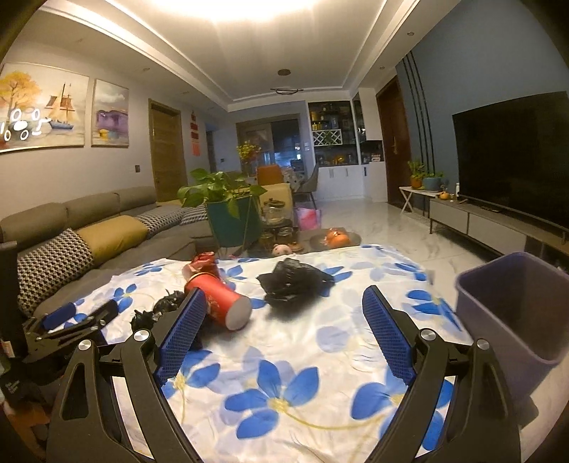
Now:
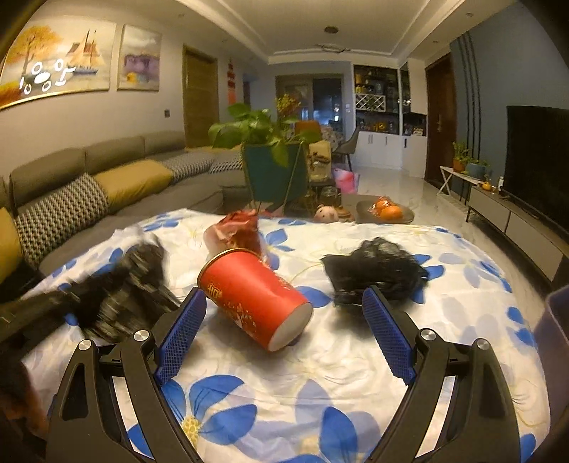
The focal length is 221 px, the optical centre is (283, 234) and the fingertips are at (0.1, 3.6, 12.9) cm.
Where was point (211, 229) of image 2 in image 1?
[186, 267]
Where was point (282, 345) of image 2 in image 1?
[234, 328]
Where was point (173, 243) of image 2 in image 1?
[160, 282]
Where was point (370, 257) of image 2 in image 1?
[279, 270]
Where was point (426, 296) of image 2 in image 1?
[331, 291]
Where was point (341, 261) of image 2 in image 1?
[267, 277]
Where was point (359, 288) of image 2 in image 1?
[275, 290]
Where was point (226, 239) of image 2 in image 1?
[196, 271]
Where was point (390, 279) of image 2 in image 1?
[293, 281]
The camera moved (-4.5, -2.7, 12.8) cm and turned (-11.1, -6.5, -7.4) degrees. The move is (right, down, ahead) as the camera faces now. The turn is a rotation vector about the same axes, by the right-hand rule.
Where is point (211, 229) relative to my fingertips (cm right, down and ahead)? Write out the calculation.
In image 1: (186, 267)
Lens distortion: too large to triangulate
Depth ≈ 23.6 cm
Right of the camera ≈ -8.1 cm
Down from the camera ≈ -0.5 cm
Offset = (right, down, depth) - fingertips = (-8.1, -0.5, 23.6) - (0.1, 3.6, 12.9) = (-8.2, -4.1, 10.7) cm
Between the fingers? no
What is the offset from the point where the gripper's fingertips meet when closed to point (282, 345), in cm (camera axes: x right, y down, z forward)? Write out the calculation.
In image 1: (234, 328)
Lens distortion: small
Corrected for the turn = (234, 328) rotated by (11.1, 6.5, 7.4) degrees = (254, 275)
Disparity in y = 275 - 345 = -70 px
Pixels from centre = 275 - 234 = 41 px
Depth = (focal length * move down - pixels from centre * move ahead) / disparity = (221 * (-2.7) - 41 * 12.8) / (-70) = (-596.7 - 524.8) / (-70) = -1121.5 / (-70) = 16.0 cm
Right of the camera ≈ -0.1 cm
Down from the camera ≈ 8.9 cm
Offset = (right, down, depth) - fingertips = (-0.1, 8.9, 16.0) - (0.1, 3.6, 12.9) = (-0.2, 5.3, 3.1) cm
Between the fingers? no
